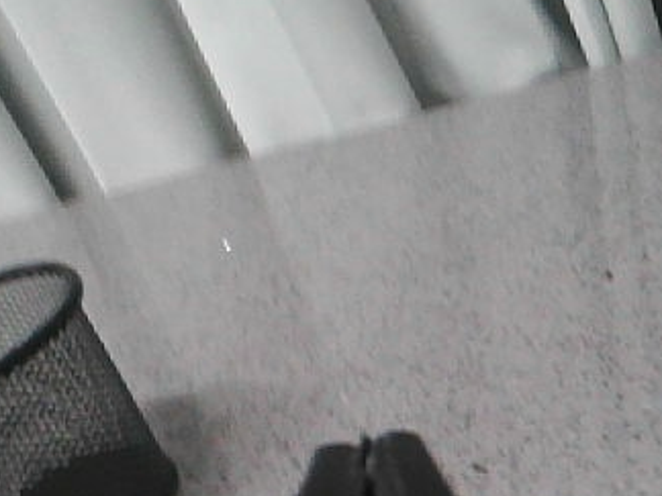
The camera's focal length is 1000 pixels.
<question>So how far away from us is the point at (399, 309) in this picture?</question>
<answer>About 18.1in</answer>
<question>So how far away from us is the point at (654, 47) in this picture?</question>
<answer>About 25.0in</answer>
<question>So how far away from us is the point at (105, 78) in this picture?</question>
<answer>About 28.1in</answer>
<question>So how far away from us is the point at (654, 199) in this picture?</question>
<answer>About 18.3in</answer>
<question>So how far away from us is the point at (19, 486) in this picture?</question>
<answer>About 13.6in</answer>
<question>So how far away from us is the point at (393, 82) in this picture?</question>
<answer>About 27.2in</answer>
